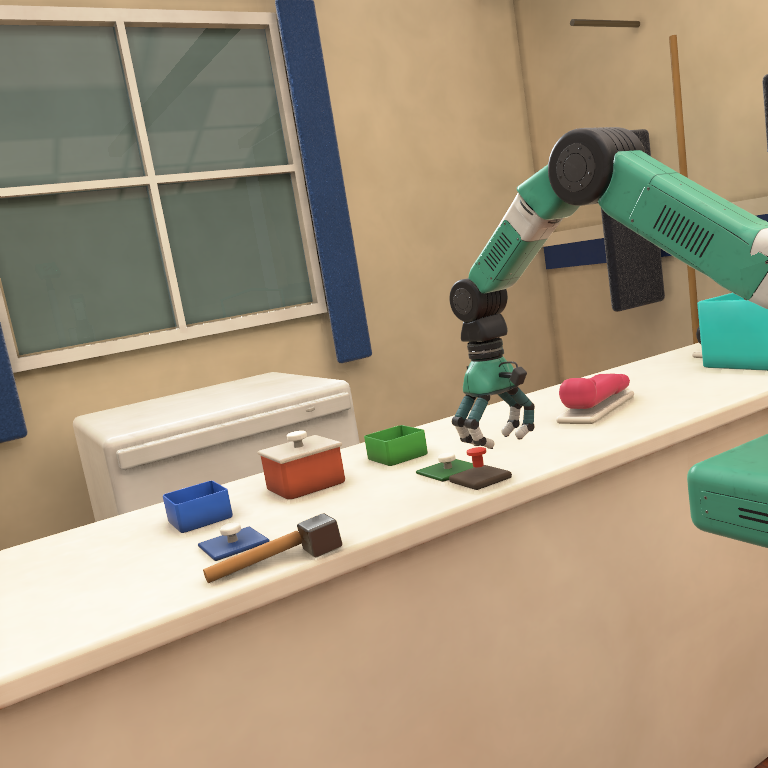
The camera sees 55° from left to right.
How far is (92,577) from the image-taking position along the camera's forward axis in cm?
116.8

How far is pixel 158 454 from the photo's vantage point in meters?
2.256

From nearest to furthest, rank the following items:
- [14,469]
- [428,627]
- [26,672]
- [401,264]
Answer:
[26,672] < [428,627] < [14,469] < [401,264]

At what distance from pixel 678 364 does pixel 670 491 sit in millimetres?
639

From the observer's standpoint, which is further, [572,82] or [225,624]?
[572,82]

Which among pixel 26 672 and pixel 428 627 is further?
pixel 428 627

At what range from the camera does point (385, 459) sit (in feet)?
5.011

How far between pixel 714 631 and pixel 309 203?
254.9 cm

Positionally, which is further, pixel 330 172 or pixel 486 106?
pixel 486 106

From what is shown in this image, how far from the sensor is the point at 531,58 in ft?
13.068

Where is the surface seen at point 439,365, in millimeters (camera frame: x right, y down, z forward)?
(296, -99, 3904)

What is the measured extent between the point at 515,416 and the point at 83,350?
7.240 ft

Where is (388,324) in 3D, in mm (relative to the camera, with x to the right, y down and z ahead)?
(23, -303, 3730)

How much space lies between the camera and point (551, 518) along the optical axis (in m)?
1.388

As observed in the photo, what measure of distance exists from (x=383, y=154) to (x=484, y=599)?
9.197 ft

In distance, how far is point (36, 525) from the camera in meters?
2.957

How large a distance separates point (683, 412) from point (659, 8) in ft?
8.206

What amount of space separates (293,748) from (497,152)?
11.458 feet

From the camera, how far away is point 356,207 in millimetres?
3599

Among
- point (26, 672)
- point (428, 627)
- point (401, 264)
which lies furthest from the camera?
point (401, 264)

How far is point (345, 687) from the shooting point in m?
1.182

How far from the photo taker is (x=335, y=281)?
11.261 ft

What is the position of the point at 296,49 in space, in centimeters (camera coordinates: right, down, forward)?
(-39.0, -149.1, 326.7)
